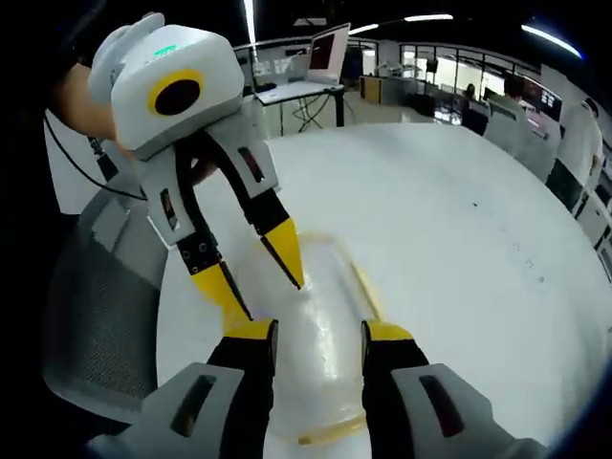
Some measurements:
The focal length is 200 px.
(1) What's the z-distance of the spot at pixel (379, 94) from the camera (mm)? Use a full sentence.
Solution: From where the picture was taken, the spot at pixel (379, 94) is about 3624 mm away.
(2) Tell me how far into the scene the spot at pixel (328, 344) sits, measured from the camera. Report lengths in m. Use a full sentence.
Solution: The camera sees the spot at pixel (328, 344) at a depth of 0.186 m.
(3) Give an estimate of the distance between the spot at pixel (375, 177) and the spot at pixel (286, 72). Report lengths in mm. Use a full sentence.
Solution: Measured point to point, the spot at pixel (375, 177) and the spot at pixel (286, 72) are 5309 mm apart.
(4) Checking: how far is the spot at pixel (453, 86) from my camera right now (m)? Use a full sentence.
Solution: The range from the camera to the spot at pixel (453, 86) is 2.834 m.
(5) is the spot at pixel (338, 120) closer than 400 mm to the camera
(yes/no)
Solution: No
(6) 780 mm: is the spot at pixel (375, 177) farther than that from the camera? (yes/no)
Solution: No
